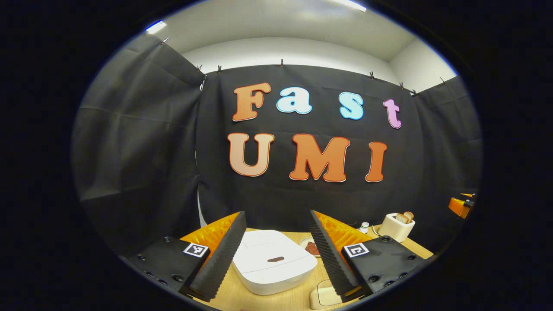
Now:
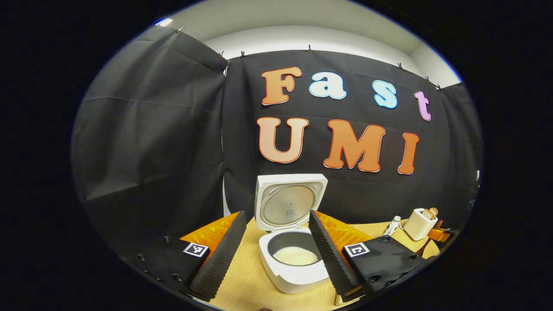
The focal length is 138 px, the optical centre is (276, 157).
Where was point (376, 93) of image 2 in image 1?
[341, 105]
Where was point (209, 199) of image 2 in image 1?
[185, 210]
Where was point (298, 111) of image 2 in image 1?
[265, 126]
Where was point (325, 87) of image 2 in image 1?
[292, 102]
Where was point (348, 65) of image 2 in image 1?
[317, 78]
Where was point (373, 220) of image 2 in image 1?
hidden
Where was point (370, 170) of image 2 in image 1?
[335, 180]
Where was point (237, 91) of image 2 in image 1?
[211, 107]
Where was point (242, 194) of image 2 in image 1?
[216, 206]
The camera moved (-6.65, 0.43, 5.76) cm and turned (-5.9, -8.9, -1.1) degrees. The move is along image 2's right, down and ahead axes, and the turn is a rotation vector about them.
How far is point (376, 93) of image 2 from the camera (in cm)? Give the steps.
Same point in image 1: (341, 105)
Lens distortion: too large to triangulate
Depth ~ 62.7 cm
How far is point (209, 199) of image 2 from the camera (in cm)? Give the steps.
Same point in image 1: (185, 210)
Lens distortion: too large to triangulate
Depth ~ 83.0 cm
